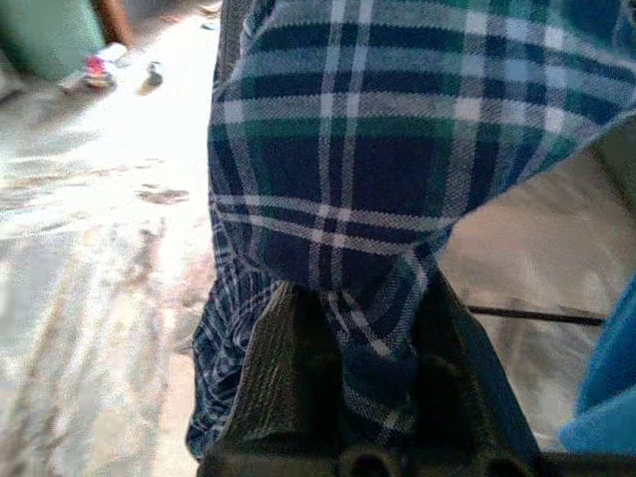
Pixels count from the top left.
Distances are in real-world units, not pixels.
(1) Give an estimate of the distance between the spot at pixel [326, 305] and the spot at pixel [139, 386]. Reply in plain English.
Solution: The direct distance between the spot at pixel [326, 305] and the spot at pixel [139, 386] works out to 0.906 m.
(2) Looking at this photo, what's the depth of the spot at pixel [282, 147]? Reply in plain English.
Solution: Measured from the camera, the spot at pixel [282, 147] is 0.062 m away.
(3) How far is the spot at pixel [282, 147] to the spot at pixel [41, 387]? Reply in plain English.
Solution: The segment joining the spot at pixel [282, 147] and the spot at pixel [41, 387] has a length of 1.025 m.
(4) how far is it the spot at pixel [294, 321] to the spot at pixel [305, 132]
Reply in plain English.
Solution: The distance from the spot at pixel [294, 321] to the spot at pixel [305, 132] is 0.030 m.
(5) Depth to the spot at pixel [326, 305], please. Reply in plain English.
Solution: Measured from the camera, the spot at pixel [326, 305] is 0.067 m away.
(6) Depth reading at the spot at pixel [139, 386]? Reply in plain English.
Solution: Along the camera's viewing axis, the spot at pixel [139, 386] is 0.841 m out.
